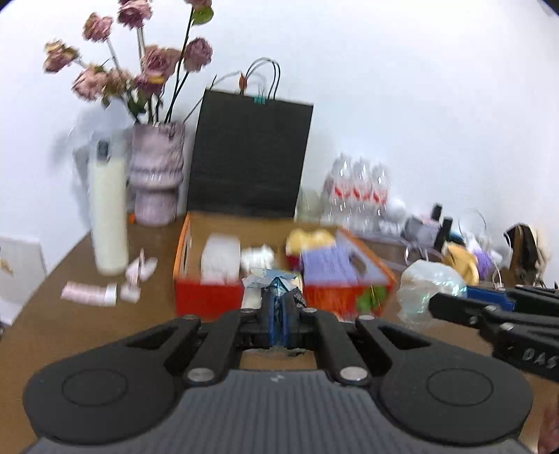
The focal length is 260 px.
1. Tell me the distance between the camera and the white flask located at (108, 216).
34cm
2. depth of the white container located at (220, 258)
43cm
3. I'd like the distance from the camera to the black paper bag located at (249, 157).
56cm
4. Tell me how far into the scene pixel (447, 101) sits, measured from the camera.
67cm
